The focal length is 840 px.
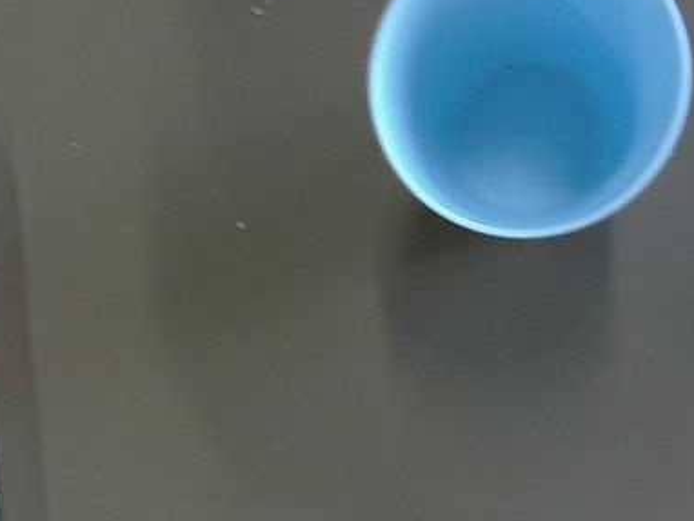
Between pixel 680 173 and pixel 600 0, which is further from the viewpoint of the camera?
pixel 680 173

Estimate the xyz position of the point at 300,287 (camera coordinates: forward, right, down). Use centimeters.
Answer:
(31.4, -1.7, 1.0)

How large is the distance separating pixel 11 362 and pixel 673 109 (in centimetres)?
26.4

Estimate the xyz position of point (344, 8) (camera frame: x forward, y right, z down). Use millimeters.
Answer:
(313, -1, -93)

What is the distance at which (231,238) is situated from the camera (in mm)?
321

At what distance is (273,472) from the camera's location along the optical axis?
315 mm

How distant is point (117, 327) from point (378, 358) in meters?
0.105

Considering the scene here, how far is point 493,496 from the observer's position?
0.297 m

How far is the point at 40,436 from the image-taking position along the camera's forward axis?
0.337 metres

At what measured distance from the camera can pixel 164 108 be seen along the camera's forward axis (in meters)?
0.329

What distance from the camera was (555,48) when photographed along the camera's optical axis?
0.917ft

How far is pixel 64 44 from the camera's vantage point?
339 mm

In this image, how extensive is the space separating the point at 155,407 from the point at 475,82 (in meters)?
0.172

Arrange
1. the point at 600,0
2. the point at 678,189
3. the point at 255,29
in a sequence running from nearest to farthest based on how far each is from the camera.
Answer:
1. the point at 600,0
2. the point at 678,189
3. the point at 255,29

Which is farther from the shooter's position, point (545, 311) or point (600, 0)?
point (545, 311)

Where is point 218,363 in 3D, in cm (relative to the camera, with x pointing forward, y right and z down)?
(32.1, -4.9, 4.0)

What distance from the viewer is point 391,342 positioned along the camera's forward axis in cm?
30.6

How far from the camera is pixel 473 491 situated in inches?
11.74

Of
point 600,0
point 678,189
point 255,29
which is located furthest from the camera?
point 255,29

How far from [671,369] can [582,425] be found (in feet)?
0.117

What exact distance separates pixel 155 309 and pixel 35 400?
6.4cm

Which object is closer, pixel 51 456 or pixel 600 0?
pixel 600 0
